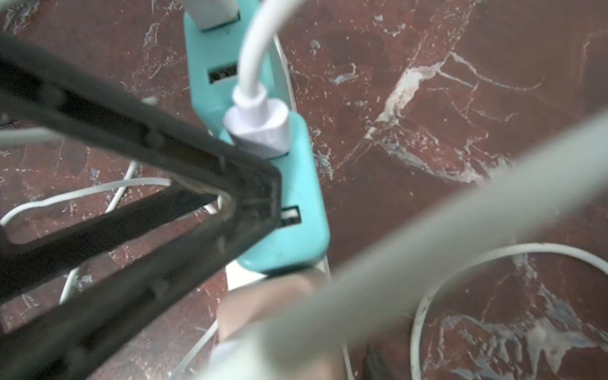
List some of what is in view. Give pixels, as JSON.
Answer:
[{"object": "pale-pink USB adapter", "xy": [266, 302]}]

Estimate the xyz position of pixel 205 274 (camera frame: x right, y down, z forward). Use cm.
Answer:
(-2.1, 1.7, 6.4)

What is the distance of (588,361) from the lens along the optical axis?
118 mm

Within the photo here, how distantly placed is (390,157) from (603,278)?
99mm

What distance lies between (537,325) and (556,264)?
1.00 inches

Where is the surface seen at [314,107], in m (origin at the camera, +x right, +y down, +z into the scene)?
(0.006, -0.041, 0.162)

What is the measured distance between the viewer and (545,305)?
12.5 centimetres

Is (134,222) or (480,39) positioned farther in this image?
(480,39)

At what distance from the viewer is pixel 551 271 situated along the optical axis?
12.8cm

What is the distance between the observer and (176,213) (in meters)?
0.10

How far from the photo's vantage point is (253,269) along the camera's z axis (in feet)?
0.27

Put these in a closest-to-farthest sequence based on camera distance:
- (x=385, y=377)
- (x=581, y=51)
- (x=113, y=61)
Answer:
(x=385, y=377), (x=581, y=51), (x=113, y=61)

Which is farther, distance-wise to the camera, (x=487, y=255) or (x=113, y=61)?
(x=113, y=61)

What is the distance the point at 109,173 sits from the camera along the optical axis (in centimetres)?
17.0

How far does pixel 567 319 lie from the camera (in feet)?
0.40

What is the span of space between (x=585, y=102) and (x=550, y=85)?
16 mm

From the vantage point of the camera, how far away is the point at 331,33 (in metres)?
0.17

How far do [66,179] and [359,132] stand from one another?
0.559ft
